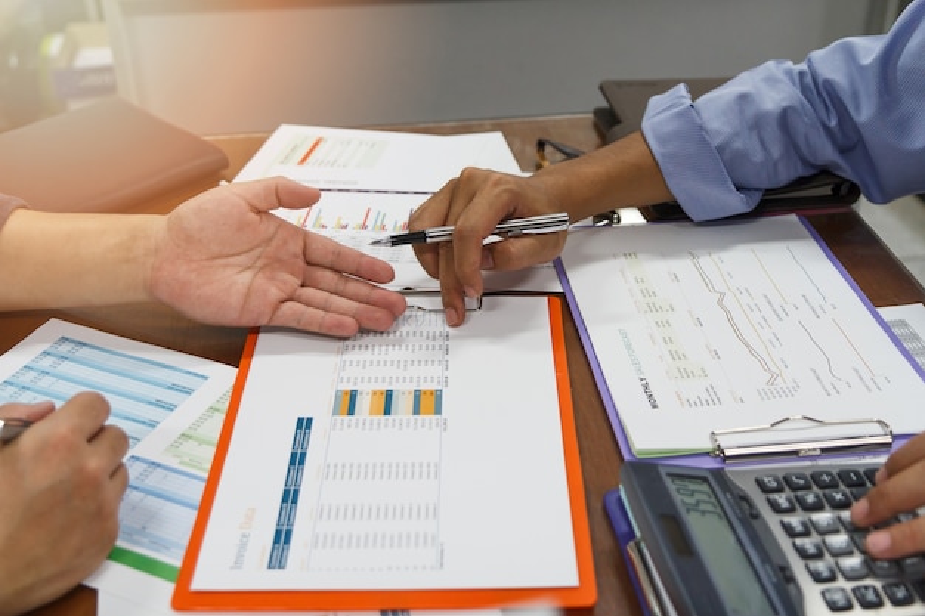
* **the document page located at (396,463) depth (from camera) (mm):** 742
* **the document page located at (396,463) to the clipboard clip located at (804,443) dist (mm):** 240
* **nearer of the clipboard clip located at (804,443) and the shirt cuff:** clipboard clip
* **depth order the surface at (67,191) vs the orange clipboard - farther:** surface at (67,191)
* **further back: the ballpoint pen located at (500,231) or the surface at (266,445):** ballpoint pen located at (500,231)
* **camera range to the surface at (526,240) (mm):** 882
